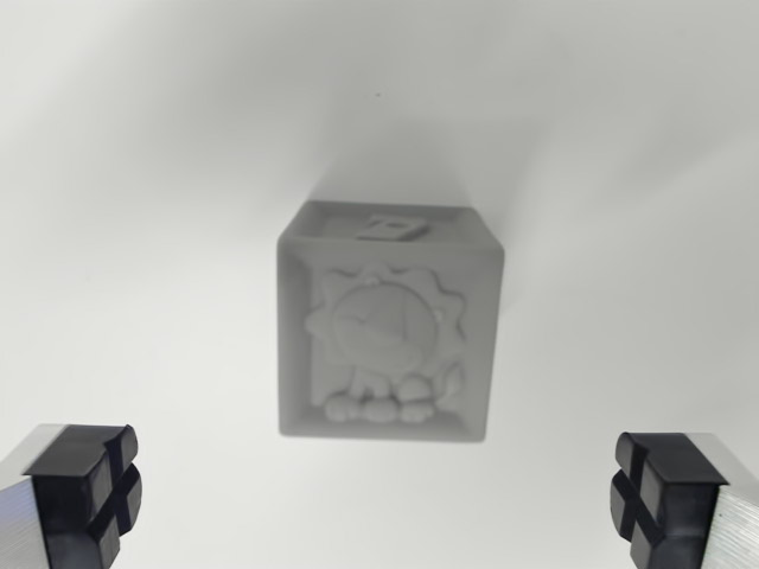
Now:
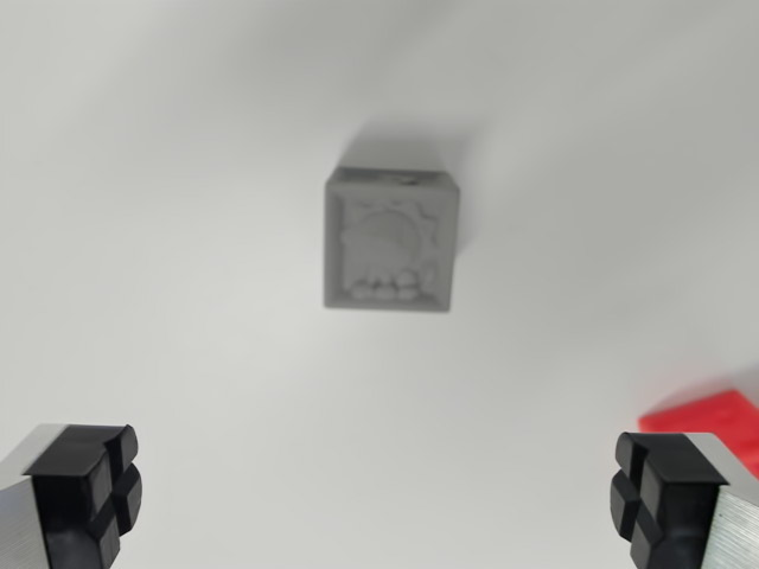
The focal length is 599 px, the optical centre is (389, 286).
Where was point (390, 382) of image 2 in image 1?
[390, 504]
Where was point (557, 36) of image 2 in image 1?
[650, 0]
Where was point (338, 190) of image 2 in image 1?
[301, 250]
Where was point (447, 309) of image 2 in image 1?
[481, 438]
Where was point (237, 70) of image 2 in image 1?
[153, 55]
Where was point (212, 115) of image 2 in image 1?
[118, 124]
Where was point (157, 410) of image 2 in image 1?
hidden
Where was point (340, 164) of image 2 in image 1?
[309, 198]
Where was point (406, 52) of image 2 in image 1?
[413, 27]
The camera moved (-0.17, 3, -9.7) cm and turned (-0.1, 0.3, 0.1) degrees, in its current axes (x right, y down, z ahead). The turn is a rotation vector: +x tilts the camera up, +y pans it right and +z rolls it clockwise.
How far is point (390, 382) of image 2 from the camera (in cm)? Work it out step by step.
Same point in image 1: (390, 504)
Lens distortion: small
With the camera's turn undone = (390, 504) rotated by (0.1, -0.3, -0.1) degrees = (387, 503)
Shift in y = 503 - 382 = 121 px
Pixels from centre = 503 - 286 = 217 px
Depth = (focal length * move down - pixels from centre * move ahead) / shift = (599 * 3 - 217 * (-9.7)) / 121 = (1797 - (-2104.9)) / 121 = 3901.9 / 121 = 32.2 cm
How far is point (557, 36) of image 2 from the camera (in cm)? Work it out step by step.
Same point in image 1: (650, 0)
Lens distortion: small
With the camera's turn undone = (650, 0) rotated by (0.1, -0.3, -0.1) degrees = (646, -1)
Shift in x = 646 - 557 = 89 px
Pixels from centre = 646 - 389 = 257 px
Depth = (focal length * move right - pixels from centre * move ahead) / shift = (599 * (-0.17) - 257 * (-9.7)) / 89 = (-101.83 - (-2492.9)) / 89 = 2391.07 / 89 = 26.9 cm
